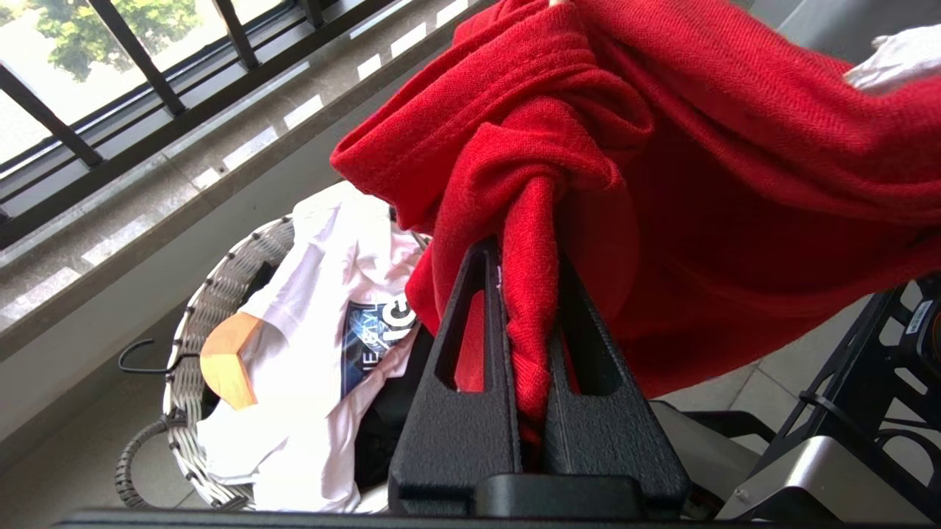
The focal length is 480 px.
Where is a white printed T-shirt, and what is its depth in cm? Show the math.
Position in the image: (323, 323)
Edge pixels: (226, 319), (395, 377)
Apparent span = sqrt((395 - 226)**2 + (377 - 319)**2) = 179 px
True span ~ 21.0 cm
Distance from the camera = focal length * true span / apparent span = 480 * 21.0 / 179 = 56.3 cm
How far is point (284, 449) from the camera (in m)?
0.509
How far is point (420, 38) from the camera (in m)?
0.849
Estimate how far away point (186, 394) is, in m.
0.548
